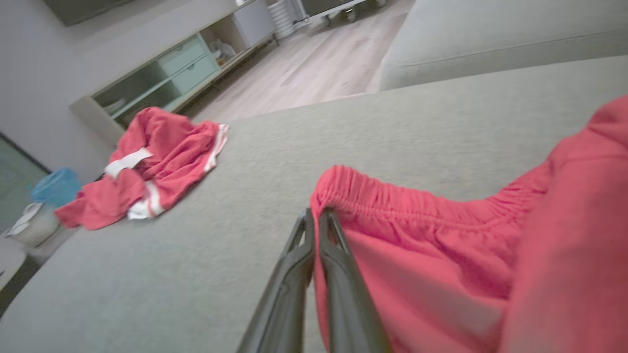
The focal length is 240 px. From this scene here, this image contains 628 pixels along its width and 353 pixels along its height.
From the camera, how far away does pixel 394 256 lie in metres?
0.107

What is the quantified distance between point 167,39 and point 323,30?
4.656ft

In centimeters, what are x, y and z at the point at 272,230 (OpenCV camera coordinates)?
(-3.3, 2.7, 18.8)

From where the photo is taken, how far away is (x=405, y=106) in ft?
0.808

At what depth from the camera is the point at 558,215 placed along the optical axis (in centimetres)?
9.8

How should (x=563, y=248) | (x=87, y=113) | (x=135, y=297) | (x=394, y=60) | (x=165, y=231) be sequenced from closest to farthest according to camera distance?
(x=563, y=248), (x=135, y=297), (x=165, y=231), (x=394, y=60), (x=87, y=113)

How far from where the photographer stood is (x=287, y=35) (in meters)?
2.813

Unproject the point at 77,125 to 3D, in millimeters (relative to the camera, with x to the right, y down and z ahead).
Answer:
(-1606, -482, 1582)

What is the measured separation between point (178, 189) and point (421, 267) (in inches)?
11.03

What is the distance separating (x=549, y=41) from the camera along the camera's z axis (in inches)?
13.30

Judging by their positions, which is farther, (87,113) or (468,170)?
(87,113)

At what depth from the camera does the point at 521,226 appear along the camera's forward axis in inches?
4.44

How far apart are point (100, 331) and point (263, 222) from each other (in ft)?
0.558

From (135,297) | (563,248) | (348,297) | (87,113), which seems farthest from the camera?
(87,113)

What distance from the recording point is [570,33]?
12.75 inches

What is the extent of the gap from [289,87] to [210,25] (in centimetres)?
117.3

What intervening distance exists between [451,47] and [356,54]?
1322mm

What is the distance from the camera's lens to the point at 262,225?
19.7 cm

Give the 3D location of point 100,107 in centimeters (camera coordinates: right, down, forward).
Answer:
(-139.3, -58.2, 153.2)

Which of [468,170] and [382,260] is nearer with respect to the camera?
[382,260]

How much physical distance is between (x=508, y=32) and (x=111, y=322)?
0.616 metres

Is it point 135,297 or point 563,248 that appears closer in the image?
point 563,248

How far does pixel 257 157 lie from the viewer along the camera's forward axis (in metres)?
0.284
